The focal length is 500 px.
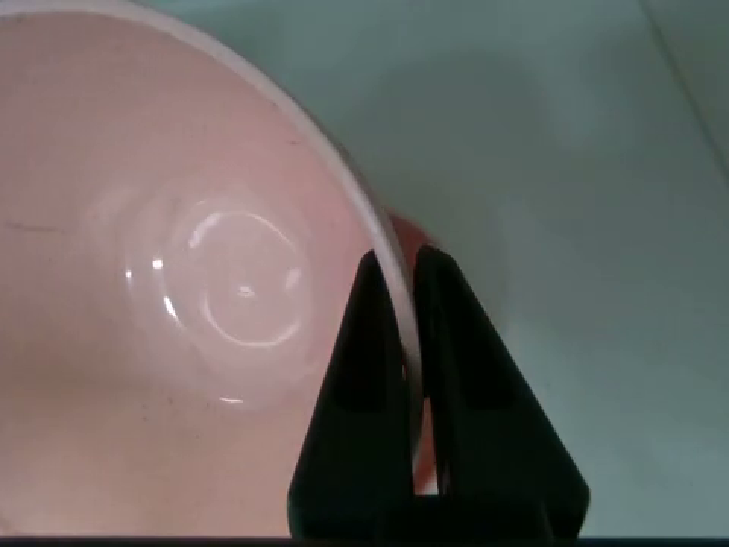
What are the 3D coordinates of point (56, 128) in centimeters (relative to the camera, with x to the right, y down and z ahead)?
(-8.9, -4.2, 14.3)

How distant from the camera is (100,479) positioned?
163mm

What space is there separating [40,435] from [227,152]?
0.368 ft

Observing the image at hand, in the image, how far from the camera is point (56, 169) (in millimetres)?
153

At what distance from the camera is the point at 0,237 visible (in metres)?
0.157

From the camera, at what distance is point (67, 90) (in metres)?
0.134

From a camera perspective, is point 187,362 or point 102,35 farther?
point 187,362

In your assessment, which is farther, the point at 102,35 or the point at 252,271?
the point at 252,271

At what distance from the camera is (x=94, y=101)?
139 millimetres

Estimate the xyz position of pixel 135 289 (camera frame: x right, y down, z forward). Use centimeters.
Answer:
(-8.2, 0.6, 17.7)

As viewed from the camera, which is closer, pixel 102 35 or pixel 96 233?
pixel 102 35

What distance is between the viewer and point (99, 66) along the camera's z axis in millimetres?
128

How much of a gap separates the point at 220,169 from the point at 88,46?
0.047m

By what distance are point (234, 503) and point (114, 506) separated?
1.55 inches

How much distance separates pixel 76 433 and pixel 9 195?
81mm

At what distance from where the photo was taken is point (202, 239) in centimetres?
16.9

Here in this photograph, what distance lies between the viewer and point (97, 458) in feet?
0.546

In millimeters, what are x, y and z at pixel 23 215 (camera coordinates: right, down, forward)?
(-108, -18, 157)

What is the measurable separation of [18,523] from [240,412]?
0.232 ft

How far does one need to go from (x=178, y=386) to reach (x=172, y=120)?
93 millimetres

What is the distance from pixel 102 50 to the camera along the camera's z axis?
0.123 m
